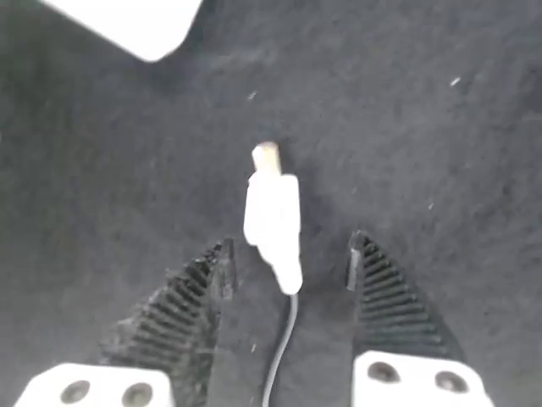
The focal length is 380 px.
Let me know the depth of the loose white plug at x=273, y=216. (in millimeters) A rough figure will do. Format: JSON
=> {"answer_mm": 116}
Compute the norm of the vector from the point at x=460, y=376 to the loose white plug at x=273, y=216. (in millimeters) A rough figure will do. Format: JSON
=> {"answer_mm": 61}
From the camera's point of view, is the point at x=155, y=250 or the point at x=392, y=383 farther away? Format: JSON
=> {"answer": "point at x=155, y=250"}
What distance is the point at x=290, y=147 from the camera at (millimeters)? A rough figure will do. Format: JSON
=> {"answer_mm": 113}
